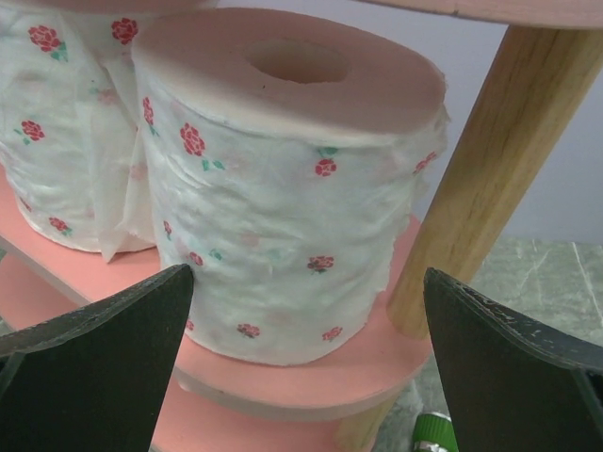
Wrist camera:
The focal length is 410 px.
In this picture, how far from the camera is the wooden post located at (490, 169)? 0.136 metres
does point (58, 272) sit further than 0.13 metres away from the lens yep
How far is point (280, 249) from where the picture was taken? 0.131 metres
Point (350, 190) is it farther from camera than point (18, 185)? nope
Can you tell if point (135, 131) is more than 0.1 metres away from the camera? yep
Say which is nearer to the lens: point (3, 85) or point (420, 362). point (3, 85)
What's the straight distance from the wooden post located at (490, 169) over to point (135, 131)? 0.135 metres
